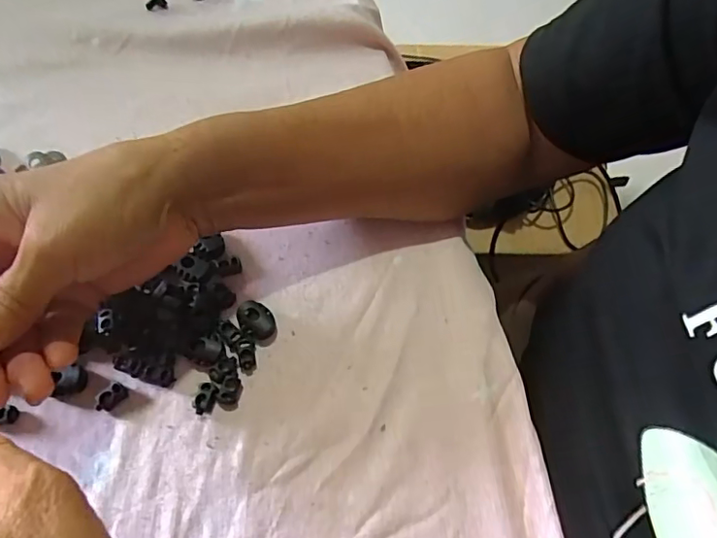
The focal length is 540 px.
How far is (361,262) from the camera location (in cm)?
32.2

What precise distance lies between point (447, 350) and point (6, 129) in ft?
1.048

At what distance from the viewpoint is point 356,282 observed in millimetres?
317

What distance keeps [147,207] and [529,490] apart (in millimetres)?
222

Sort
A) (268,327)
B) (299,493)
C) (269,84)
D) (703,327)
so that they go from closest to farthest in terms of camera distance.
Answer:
(703,327) < (299,493) < (268,327) < (269,84)

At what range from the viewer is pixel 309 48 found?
15.44 inches

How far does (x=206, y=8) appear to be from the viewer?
40.9 centimetres

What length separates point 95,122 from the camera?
1.174ft

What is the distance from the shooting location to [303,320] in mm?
303

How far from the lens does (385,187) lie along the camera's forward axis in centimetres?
29.8

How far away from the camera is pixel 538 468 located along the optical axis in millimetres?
266

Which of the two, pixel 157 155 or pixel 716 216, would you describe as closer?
pixel 716 216

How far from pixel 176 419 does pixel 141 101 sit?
0.221m

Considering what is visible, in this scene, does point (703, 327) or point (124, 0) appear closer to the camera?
point (703, 327)

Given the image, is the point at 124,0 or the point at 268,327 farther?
the point at 124,0

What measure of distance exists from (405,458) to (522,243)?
15.80 inches

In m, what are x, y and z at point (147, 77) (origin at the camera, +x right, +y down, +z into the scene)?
(-0.149, -0.136, 0.374)

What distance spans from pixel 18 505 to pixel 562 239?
56.1 centimetres

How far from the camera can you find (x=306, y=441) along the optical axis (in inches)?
10.88

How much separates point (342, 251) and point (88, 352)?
15.0 cm

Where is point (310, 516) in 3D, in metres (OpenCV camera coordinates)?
(-0.023, 0.117, 0.262)

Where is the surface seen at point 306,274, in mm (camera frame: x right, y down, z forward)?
(-31, 3, 318)

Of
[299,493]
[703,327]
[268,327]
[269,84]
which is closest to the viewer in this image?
[703,327]
